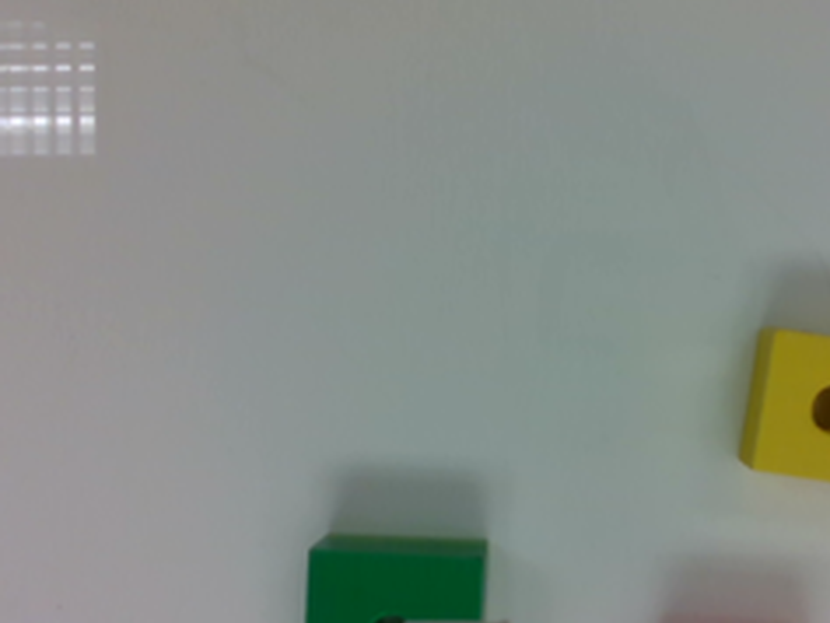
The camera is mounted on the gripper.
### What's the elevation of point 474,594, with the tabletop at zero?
~29 millimetres

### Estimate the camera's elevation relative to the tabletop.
~386 millimetres

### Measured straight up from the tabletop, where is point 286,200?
~0 millimetres

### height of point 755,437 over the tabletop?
~23 millimetres

